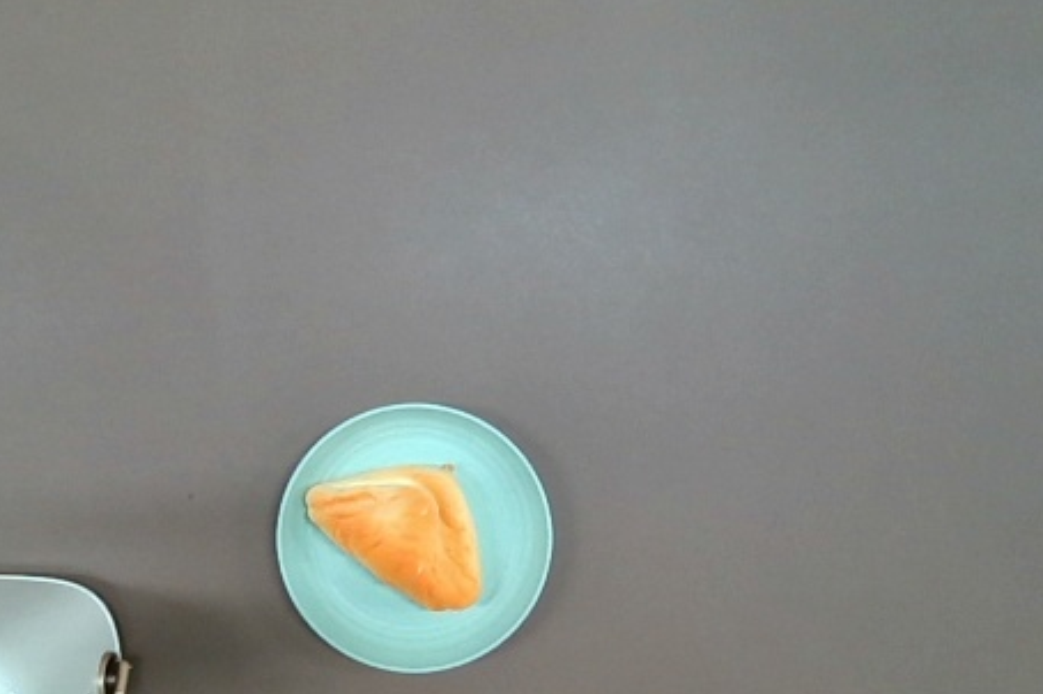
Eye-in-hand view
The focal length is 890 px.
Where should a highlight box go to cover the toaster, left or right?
Left.
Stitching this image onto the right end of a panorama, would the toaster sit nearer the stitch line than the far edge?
Yes.
